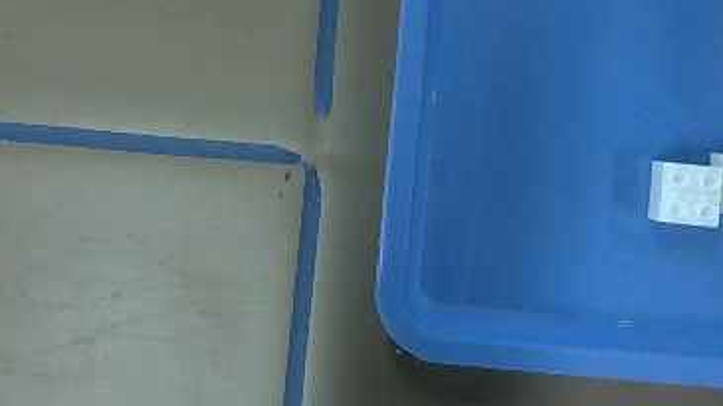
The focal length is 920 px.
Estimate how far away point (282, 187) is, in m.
0.505
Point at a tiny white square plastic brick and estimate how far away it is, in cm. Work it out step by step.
Position in the image: (684, 189)
Opposite edges: (650, 191), (719, 197)
Size in pixels = √((719 - 650)² + (197 - 191)²) = 69 px
Real size ≈ 3.6 cm
Distance = focal length × real size / size in pixels = 920 × 3.6 / 69 = 48.0 cm
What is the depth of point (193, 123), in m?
0.505
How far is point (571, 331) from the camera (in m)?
0.495
